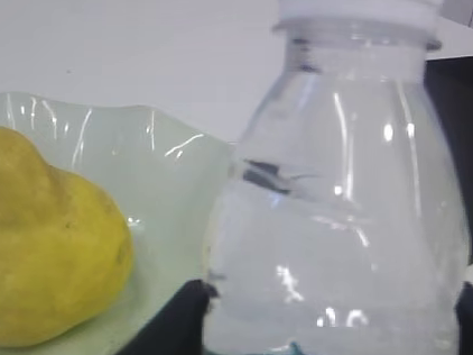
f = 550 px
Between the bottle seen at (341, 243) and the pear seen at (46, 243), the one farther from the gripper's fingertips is the pear.
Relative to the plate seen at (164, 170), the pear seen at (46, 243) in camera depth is closer.
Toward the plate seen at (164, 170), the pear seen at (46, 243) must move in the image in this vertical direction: up.
